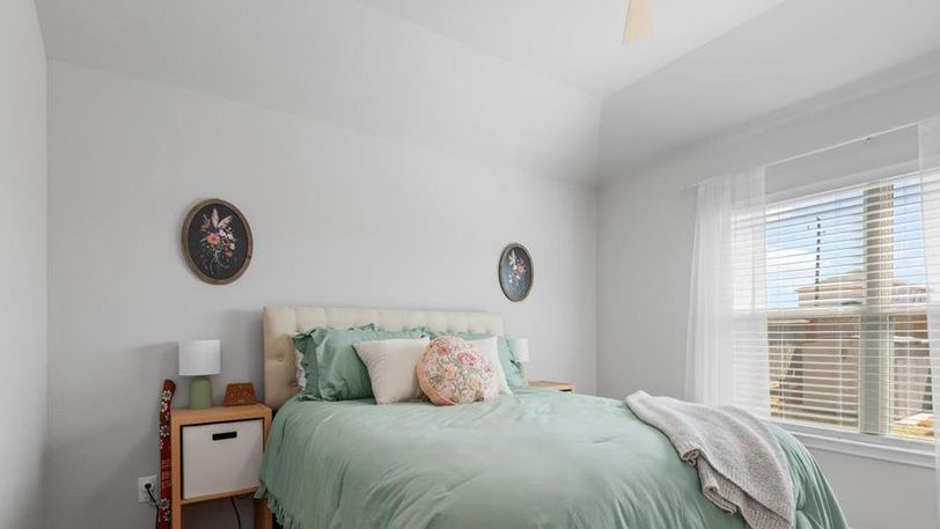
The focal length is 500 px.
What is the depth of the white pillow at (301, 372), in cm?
268.8
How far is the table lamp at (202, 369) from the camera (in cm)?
242.0
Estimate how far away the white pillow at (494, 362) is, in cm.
292.9
